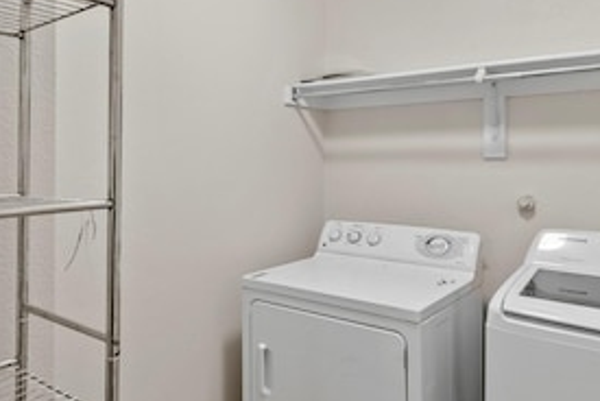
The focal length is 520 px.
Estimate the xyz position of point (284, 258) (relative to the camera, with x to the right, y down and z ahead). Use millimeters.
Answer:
(-95, 254, 2474)

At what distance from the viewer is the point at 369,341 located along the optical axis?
1756 millimetres

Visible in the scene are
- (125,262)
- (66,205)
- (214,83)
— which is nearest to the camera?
(66,205)

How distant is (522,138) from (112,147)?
1776 millimetres

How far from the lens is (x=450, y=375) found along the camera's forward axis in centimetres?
190

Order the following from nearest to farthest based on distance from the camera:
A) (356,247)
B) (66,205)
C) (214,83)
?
(66,205), (214,83), (356,247)

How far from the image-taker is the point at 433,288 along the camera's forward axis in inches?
76.5

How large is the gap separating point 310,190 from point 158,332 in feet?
3.59

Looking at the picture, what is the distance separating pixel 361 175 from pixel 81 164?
4.76 feet

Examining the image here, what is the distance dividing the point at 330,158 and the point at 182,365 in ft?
4.17

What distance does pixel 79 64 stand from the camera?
151 cm

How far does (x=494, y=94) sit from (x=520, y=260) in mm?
678

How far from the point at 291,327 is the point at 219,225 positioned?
0.49 m

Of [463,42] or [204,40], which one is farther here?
[463,42]

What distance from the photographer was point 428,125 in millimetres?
2426

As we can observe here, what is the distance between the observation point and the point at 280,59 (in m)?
2.40

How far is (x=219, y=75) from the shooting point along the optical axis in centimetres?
205

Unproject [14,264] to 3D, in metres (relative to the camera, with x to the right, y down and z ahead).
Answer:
(-0.65, 0.14, 1.12)

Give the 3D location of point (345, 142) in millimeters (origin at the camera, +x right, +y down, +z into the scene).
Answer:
(206, -306, 2668)

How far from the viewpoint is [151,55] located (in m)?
1.75

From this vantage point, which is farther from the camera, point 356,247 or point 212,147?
point 356,247

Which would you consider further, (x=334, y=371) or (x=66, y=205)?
(x=334, y=371)

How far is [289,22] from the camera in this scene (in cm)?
245
